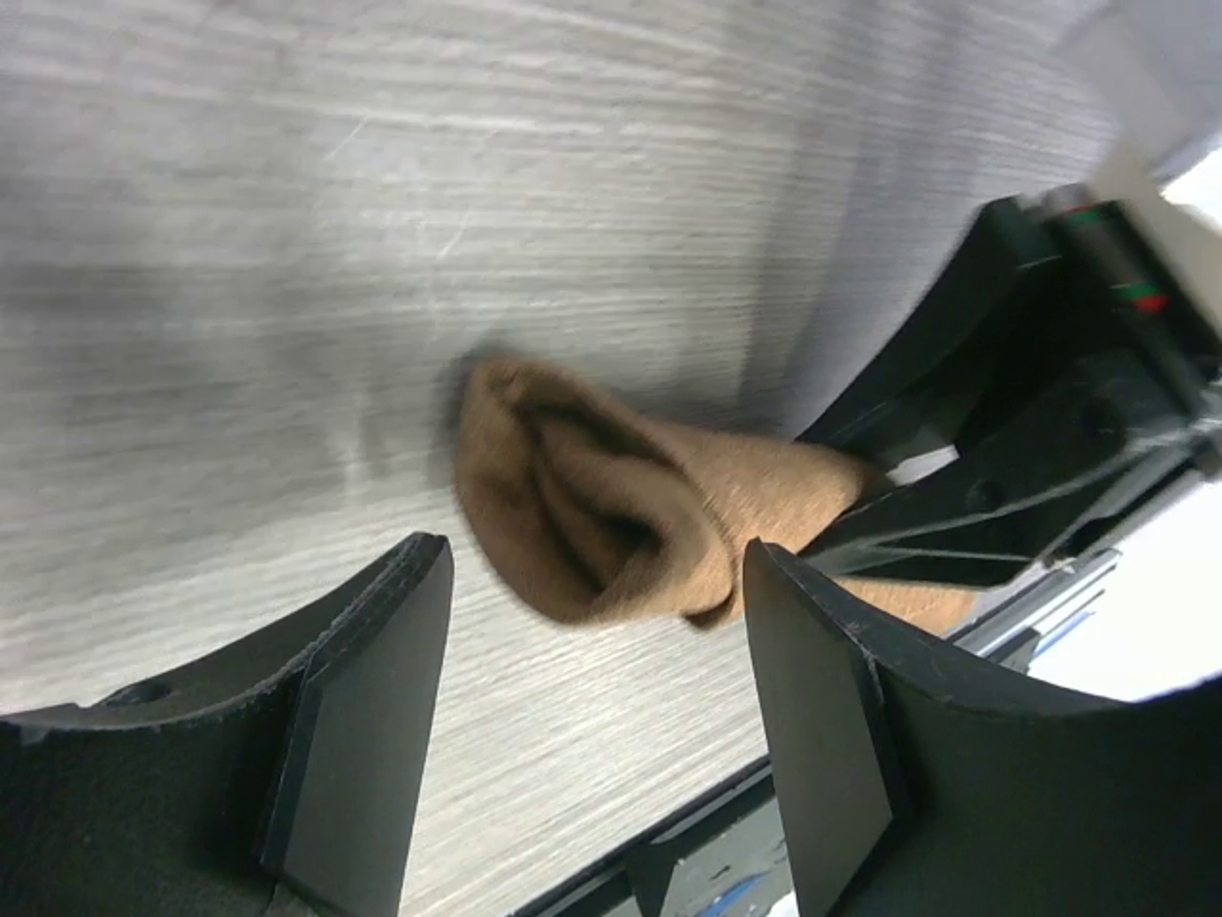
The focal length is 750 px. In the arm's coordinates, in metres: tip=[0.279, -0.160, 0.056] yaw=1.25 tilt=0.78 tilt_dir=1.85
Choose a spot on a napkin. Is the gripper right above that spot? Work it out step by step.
Napkin: at (611, 507)
Going straight down, the gripper lands at: (505, 491)
Error right in the picture ~ 0.015 m
Error up in the picture ~ 0.001 m
Picture right, in the arm's axes = (cos(yaw), sin(yaw)) = (cos(1.25), sin(1.25)) = (0.315, 0.949)
Picture up, in the arm's axes = (-sin(yaw), cos(yaw)) = (-0.949, 0.315)
Move = error right * picture right + error up * picture up = 0.015 * (0.315, 0.949) + 0.001 * (-0.949, 0.315) = (0.004, 0.015) m
Target = tip + move = (0.279, -0.160) + (0.004, 0.015) = (0.283, -0.145) m
Distance to move = sqrt(0.004**2 + 0.015**2) = 0.016 m
Lined up (within 0.02 m)? 0.016 < 0.02, so yes
